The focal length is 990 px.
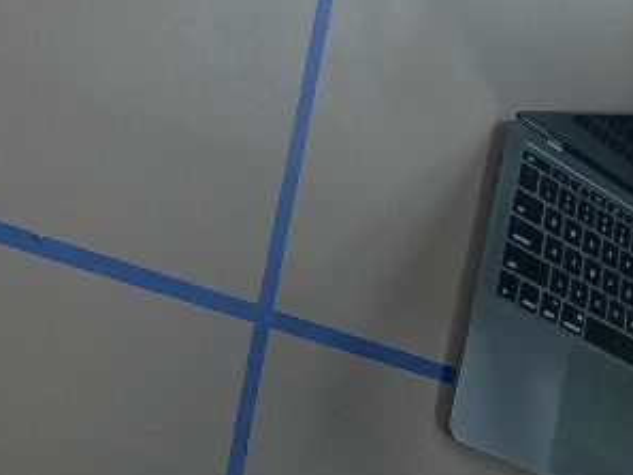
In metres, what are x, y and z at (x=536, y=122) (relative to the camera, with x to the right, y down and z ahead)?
(0.141, -0.075, 0.655)

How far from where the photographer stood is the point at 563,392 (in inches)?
25.87

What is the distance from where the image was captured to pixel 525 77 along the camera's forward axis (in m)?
0.675

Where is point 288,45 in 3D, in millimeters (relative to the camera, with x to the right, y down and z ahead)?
(-15, -109, 559)

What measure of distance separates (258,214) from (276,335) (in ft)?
0.215

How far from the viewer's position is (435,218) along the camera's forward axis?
0.614 meters

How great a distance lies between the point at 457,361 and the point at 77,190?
26.0 cm

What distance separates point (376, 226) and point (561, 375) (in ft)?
0.552

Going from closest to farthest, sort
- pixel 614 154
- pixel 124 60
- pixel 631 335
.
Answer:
pixel 124 60 → pixel 614 154 → pixel 631 335

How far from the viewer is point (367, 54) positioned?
594 mm

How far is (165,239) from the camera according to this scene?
50.1cm

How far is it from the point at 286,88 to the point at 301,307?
123 millimetres

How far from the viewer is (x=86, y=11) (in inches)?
19.10

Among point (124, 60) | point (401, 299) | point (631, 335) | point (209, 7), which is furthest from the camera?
point (631, 335)

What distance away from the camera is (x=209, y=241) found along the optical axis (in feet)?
1.694

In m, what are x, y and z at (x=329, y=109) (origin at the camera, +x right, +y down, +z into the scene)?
(0.007, -0.074, 0.572)

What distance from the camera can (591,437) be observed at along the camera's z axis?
669 millimetres

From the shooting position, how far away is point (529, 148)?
0.659 metres

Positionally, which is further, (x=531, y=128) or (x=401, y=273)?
(x=531, y=128)

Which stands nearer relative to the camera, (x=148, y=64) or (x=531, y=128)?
(x=148, y=64)

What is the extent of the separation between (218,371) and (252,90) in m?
0.153

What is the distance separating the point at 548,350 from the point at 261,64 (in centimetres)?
26.4

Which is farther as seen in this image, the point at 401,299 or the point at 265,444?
the point at 401,299
